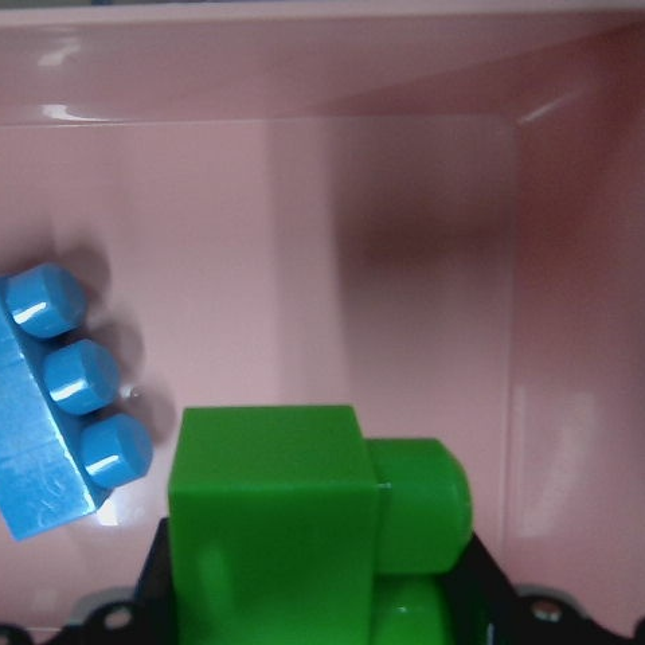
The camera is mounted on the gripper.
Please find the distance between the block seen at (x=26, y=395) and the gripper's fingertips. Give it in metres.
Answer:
About 0.129m from the block seen at (x=26, y=395).
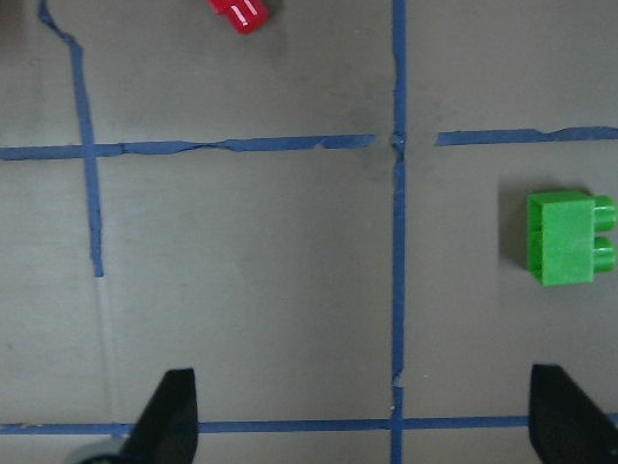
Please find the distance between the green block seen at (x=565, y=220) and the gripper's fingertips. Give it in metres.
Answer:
About 0.285m from the green block seen at (x=565, y=220).
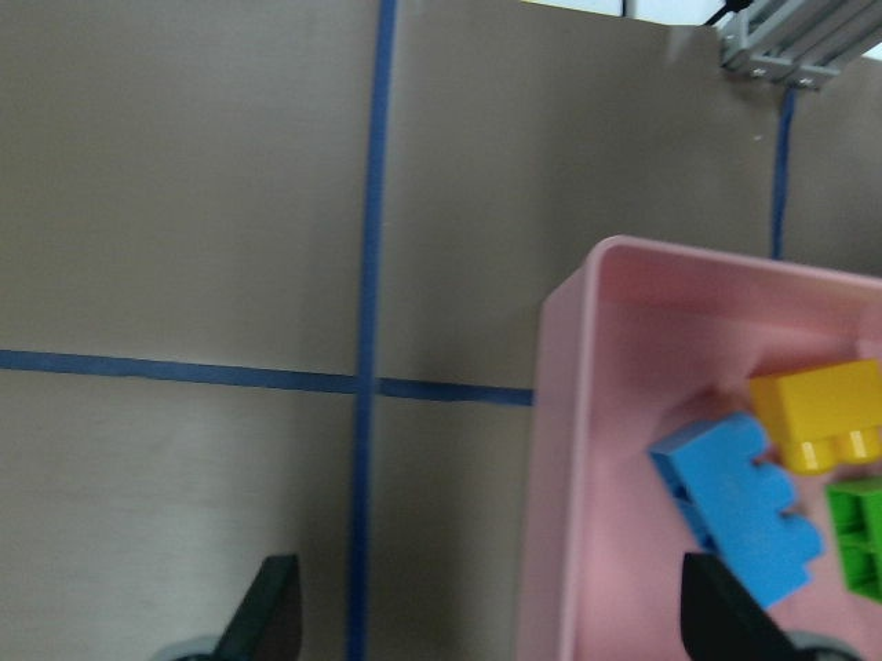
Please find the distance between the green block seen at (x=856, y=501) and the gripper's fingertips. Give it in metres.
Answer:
About 0.307m from the green block seen at (x=856, y=501).
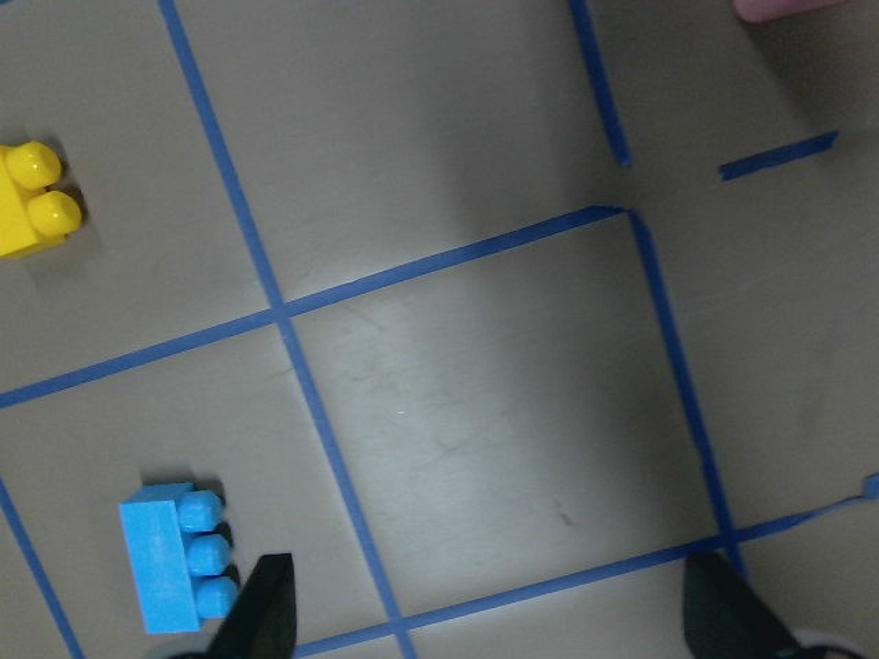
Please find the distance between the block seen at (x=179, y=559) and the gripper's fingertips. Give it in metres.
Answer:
About 0.338m from the block seen at (x=179, y=559).
